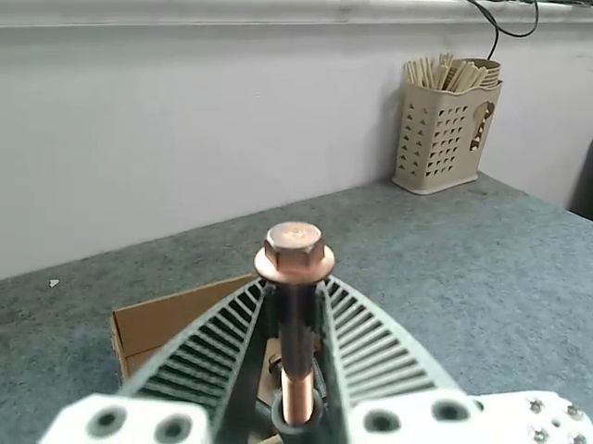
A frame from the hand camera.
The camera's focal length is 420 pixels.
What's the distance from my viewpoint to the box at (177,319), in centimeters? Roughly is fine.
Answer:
34 cm
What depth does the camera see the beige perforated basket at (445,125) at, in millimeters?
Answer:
547 mm
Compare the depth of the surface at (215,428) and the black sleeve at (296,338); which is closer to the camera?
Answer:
The surface at (215,428)
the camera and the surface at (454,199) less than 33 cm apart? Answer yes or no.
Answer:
No
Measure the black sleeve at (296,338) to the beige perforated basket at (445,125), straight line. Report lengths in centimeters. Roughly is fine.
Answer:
49 cm
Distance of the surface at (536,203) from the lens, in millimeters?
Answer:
612 mm
